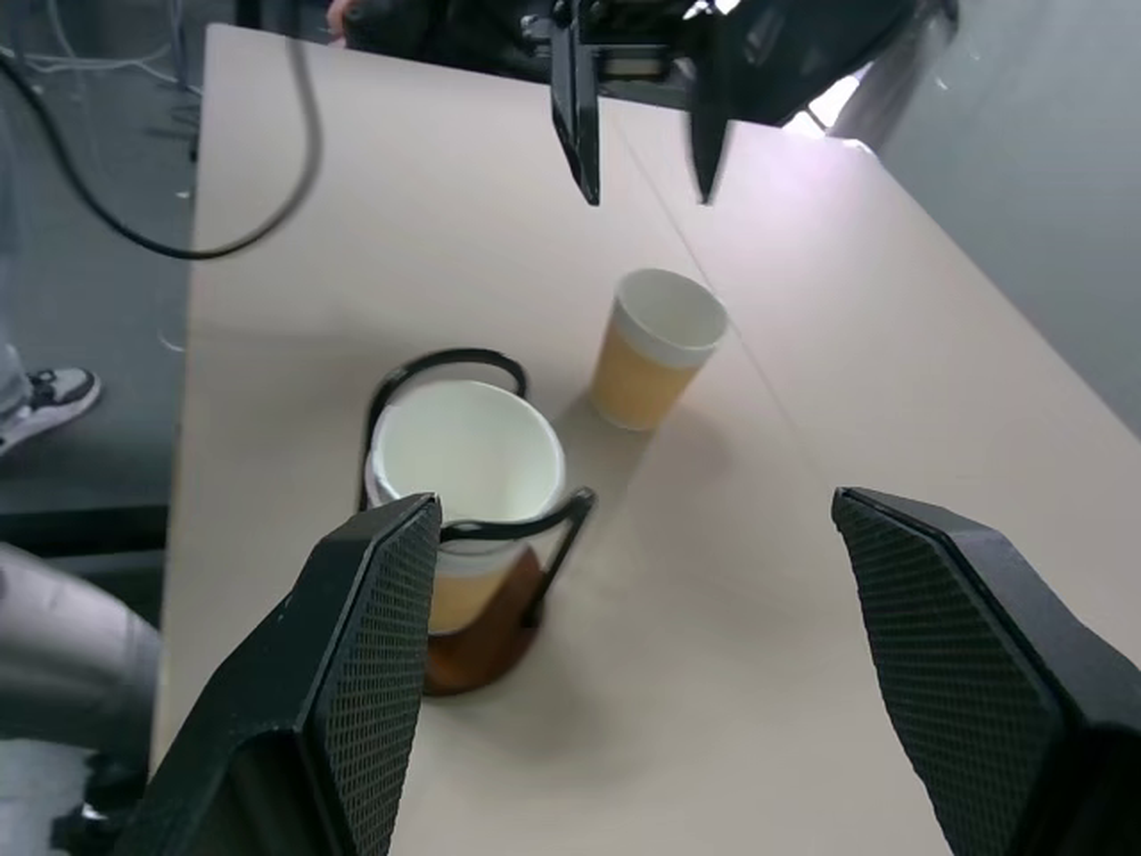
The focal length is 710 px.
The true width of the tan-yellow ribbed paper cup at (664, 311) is 6 cm.
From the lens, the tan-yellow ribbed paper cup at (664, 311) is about 44 cm away.
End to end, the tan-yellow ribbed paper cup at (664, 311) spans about 10 cm.
